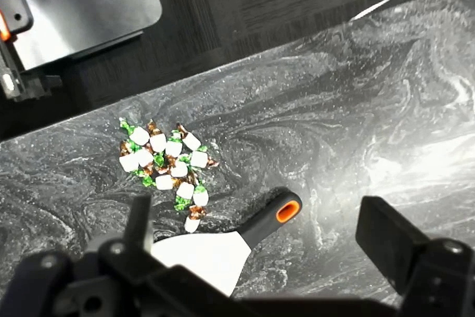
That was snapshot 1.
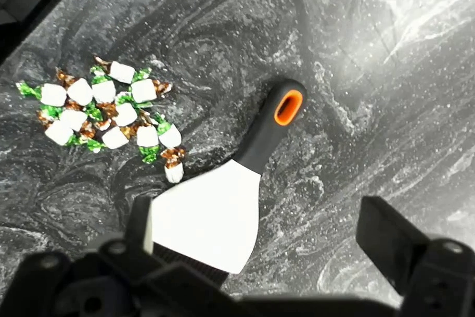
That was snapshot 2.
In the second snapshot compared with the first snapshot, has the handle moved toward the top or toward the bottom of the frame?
Toward the top
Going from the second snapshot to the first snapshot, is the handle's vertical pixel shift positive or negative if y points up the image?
Negative
